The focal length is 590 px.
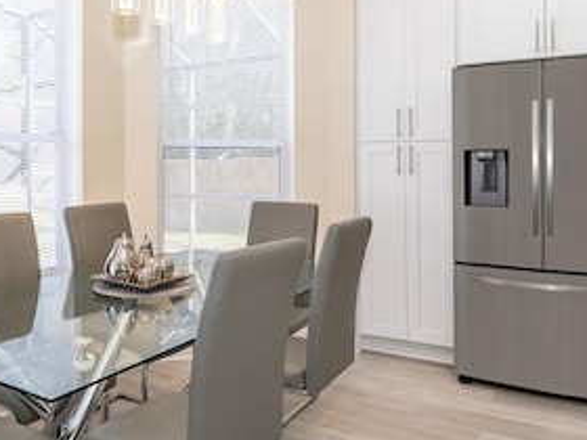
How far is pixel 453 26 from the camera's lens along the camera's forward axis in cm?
374

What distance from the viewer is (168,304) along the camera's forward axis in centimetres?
211

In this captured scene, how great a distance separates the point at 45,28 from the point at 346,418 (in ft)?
8.48

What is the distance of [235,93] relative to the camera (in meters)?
3.84

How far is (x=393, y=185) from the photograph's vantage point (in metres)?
3.94

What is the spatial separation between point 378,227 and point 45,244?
2094mm

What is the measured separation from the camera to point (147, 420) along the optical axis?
170cm

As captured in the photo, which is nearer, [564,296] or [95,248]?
[95,248]

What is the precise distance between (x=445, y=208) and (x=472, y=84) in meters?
0.75

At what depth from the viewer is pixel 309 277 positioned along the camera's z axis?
2.66 meters

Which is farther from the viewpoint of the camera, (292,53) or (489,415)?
(292,53)

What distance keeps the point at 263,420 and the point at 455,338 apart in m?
2.24

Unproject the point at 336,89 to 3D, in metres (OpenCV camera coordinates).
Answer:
(0.25, -0.87, 4.00)

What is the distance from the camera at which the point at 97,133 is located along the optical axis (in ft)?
11.0

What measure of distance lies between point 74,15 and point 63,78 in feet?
1.22

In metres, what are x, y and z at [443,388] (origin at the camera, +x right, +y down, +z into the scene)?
(0.78, 0.92, 3.58)

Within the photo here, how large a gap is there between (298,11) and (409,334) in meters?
2.18

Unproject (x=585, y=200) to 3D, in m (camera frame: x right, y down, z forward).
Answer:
(1.43, -0.12, 3.37)

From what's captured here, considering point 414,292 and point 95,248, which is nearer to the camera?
point 95,248

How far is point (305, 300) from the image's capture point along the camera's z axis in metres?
2.82

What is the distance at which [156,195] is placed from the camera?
367cm
